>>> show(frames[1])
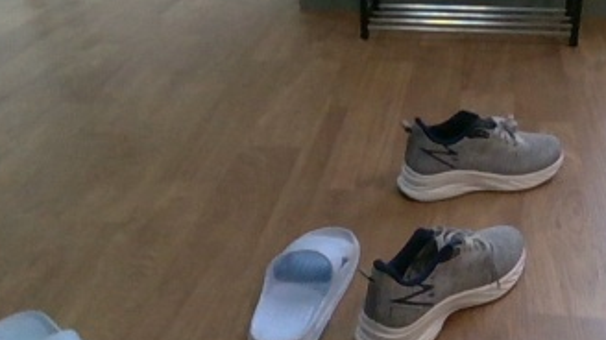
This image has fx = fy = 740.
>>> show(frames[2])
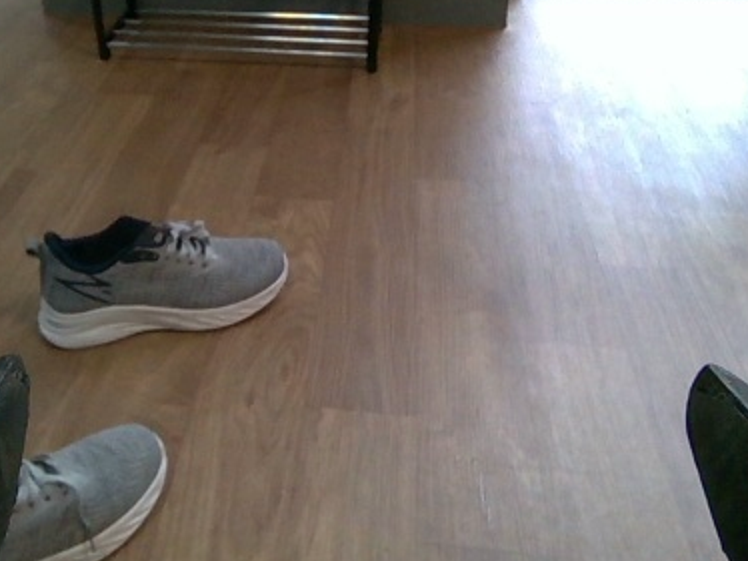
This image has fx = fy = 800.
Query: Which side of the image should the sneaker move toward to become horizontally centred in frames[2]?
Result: right
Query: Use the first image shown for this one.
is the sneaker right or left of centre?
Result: right
